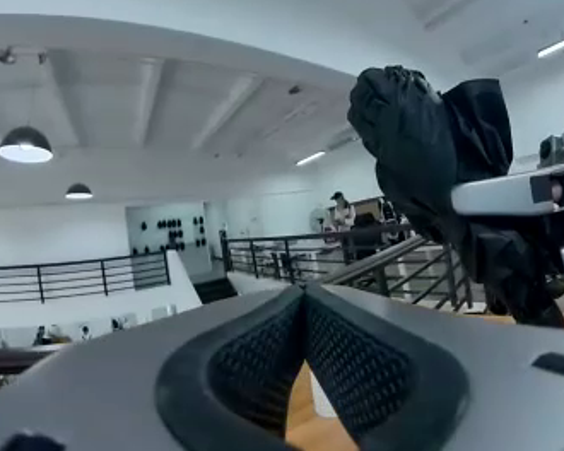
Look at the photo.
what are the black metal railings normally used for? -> they keep people from falling off a raised edge or stairs.
So how far away from us is the spot at [428, 149] in this picture (metres)? No need to be exact. -> 0.2 m.
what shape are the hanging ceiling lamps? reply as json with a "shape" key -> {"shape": "dome"}
Tell me whether the spot at [204, 91] is closer to the camera than the spot at [108, 267]. -> Yep.
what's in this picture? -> a gripper's two dark textured fingers point into a big white room with black metal railings, hanging lamps, a person in a dark cap in the background, and something wrapped in black material on the right.
Q: distance between the spot at [156, 260] and the spot at [428, 149] (metres)? No need to be exact. -> 6.9 m.
Tell me the distance from the camera to the spot at [156, 260]. [metres] No need to be exact. -> 6.2 m.
